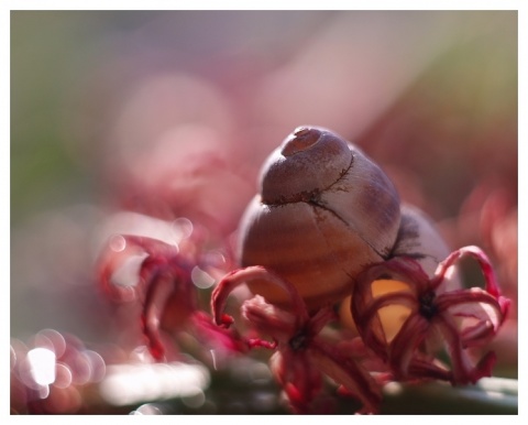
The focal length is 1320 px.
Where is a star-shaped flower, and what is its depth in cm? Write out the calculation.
Location: (431, 318)
Opposite edges: (351, 304), (497, 330)
Apparent span = sqrt((497 - 351)^2 + (330 - 304)^2) = 148 px
Physical span ≈ 1.1 cm
Depth = focal length * physical span / apparent span = 1320 * 1.1 / 148 = 9.8 cm
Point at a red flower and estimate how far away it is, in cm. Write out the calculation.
Location: (297, 344)
Opposite edges: (227, 275), (372, 412)
Apparent span = sqrt((372 - 227)^2 + (412 - 275)^2) = 199 px
Physical span ≈ 1.5 cm
Depth = focal length * physical span / apparent span = 1320 * 1.5 / 199 = 9.9 cm
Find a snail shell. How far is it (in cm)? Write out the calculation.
Location: (318, 217)
Opposite edges: (281, 303), (347, 142)
Apparent span = sqrt((347 - 281)^2 + (303 - 142)^2) = 174 px
Physical span ≈ 1.3 cm
Depth = focal length * physical span / apparent span = 1320 * 1.3 / 174 = 9.9 cm
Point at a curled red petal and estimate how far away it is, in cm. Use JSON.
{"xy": [250, 276], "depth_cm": 9.7}
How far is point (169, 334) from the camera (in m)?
0.12
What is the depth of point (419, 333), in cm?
9.7
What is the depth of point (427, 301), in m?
0.10
